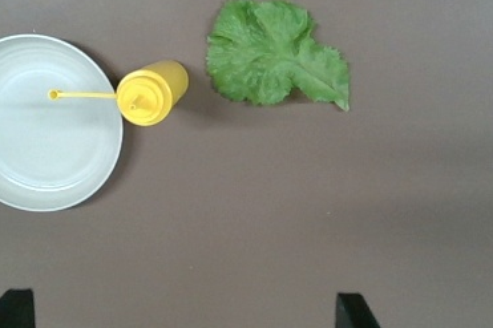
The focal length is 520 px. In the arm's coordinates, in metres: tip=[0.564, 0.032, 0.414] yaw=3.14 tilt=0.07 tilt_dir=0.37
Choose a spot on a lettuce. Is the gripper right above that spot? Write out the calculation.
Lettuce: pixel (274, 53)
Where the gripper would land: (234, 118)
Offset right in the image ≈ 0.044 m
Offset up in the image ≈ 0.072 m
Image right, in the arm's axes = (cos(yaw), sin(yaw)) = (cos(3.14), sin(3.14)) = (-1.000, 0.002)
Image up, in the arm's axes = (-sin(yaw), cos(yaw)) = (-0.002, -1.000)
Move = offset right × image right + offset up × image up = 0.044 × (-1.000, 0.002) + 0.072 × (-0.002, -1.000) = (-0.044, -0.072) m
New position = tip + move = (0.564, 0.032) + (-0.044, -0.072) = (0.520, -0.040) m
Distance to move = √((-0.044)² + (-0.072)²) = 0.084 m
Lined up (within 0.02 m)? 0.084 ≥ 0.02, so no
